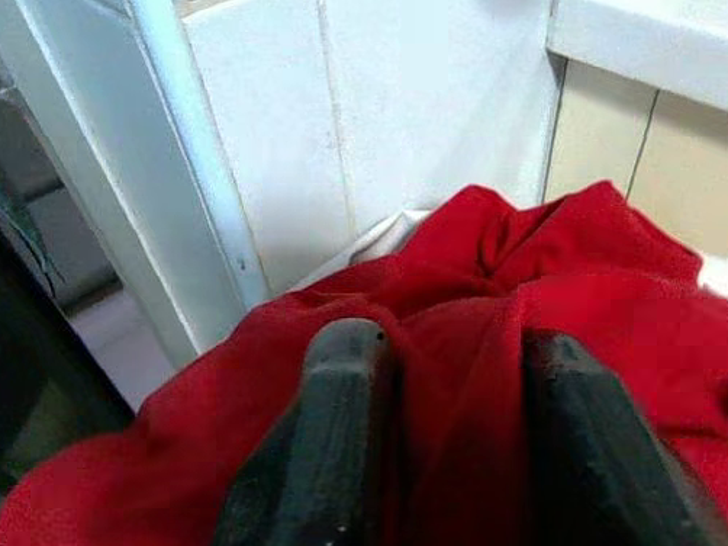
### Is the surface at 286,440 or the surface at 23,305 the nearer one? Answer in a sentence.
Comparing the surface at 286,440 with the surface at 23,305, the nearer to the camera is the surface at 286,440.

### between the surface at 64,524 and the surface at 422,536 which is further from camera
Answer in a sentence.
Of the surface at 64,524 and the surface at 422,536, the one sitting further away is the surface at 64,524.

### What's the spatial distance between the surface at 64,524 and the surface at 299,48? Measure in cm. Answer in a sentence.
The surface at 64,524 and the surface at 299,48 sit about 17.7cm from each other.

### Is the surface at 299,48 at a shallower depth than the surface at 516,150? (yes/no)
Yes.

